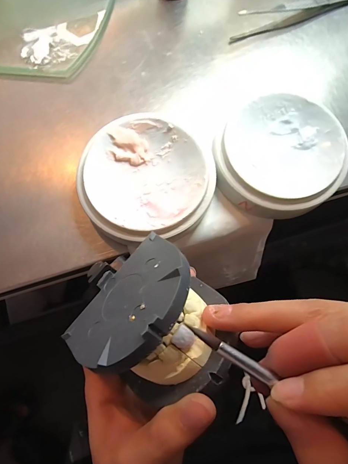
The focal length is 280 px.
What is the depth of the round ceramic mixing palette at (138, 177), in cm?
19.7
